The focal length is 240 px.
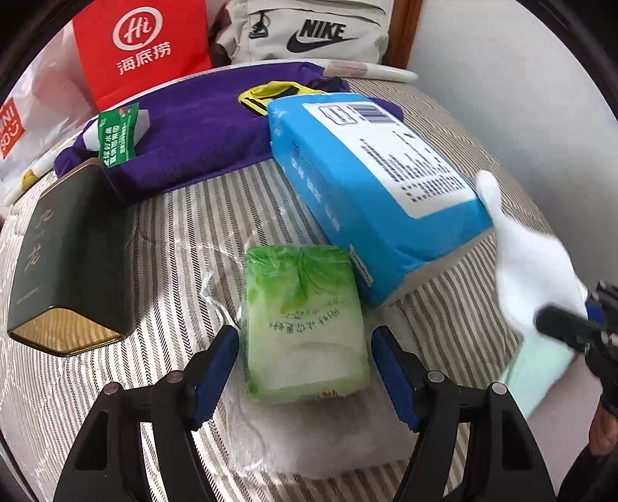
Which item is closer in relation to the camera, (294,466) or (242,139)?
(294,466)

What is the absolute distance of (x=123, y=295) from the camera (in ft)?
0.395

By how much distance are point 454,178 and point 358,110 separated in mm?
82

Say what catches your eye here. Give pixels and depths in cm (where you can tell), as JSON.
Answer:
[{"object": "dark green tin", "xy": [73, 263]}, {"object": "green tissue pack", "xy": [305, 321], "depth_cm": 10.3}, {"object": "green sachet", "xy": [118, 131]}, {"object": "purple garment", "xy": [201, 131]}, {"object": "clear plastic wrap", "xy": [309, 436]}]

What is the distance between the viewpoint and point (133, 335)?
11.6 centimetres

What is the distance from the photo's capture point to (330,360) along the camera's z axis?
3.82 inches

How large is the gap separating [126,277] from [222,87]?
28.7 centimetres

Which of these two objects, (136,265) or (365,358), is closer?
(365,358)

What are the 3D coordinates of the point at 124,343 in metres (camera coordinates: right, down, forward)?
(-0.115, 0.048, 0.113)

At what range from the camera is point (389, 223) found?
93mm

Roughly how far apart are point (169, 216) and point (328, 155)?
12.7 centimetres

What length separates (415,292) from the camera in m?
0.143

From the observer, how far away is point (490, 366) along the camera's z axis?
0.399 feet

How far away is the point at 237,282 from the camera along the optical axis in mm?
139

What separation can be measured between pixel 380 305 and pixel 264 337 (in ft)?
0.213

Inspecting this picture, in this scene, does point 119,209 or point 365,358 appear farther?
point 119,209

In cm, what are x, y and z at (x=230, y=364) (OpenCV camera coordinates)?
(-3.5, 4.4, 10.0)

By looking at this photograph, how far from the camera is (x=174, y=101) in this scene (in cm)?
23.2
